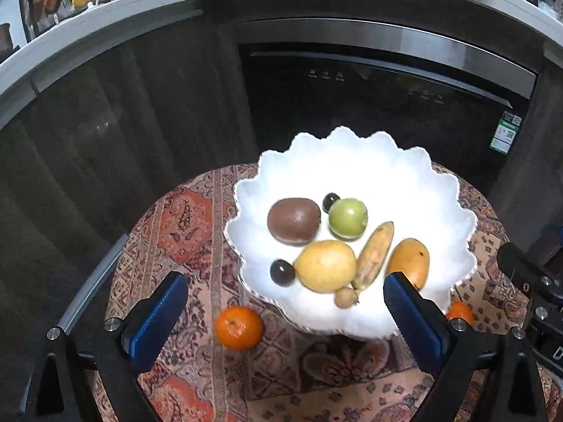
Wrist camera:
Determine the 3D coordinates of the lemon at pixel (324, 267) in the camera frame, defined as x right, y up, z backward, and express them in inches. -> (1.4, -2.3, -8.8)
